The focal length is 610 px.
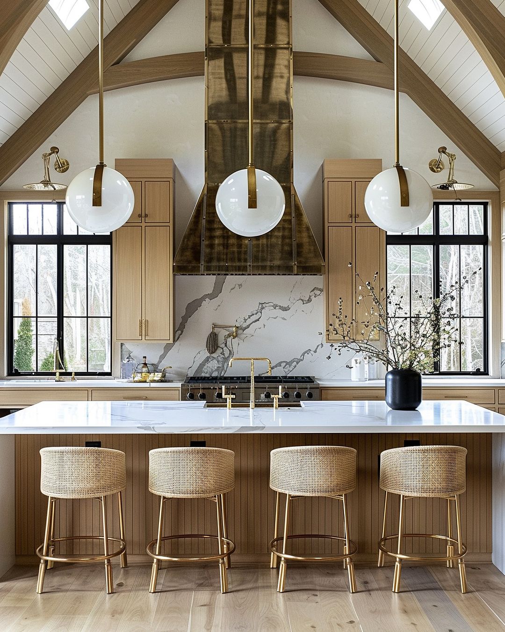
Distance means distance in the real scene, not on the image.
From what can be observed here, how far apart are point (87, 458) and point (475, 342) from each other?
13.6 ft

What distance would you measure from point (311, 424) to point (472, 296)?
3410 mm

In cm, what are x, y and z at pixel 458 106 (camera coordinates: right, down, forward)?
(191, -194, 564)

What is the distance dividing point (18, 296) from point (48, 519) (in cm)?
315

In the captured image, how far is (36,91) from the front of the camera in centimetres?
530

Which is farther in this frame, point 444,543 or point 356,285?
point 356,285

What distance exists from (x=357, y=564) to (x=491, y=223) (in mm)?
3666

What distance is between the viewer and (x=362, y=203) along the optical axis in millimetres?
5500

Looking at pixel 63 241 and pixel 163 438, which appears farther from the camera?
pixel 63 241

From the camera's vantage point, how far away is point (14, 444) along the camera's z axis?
3584 millimetres

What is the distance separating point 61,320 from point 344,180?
9.78 ft

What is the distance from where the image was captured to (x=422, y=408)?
374cm

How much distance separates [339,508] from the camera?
3551 millimetres

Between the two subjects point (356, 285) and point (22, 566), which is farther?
point (356, 285)

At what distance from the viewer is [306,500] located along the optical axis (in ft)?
11.6

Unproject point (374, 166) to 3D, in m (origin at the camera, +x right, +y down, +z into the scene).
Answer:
(1.10, -1.34, 5.47)

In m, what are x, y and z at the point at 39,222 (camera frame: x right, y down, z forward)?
(-2.05, -0.90, 5.88)

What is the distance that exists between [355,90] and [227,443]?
3927mm

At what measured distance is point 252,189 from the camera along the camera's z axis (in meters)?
2.54

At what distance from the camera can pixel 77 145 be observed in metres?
5.80

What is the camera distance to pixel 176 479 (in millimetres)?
3064
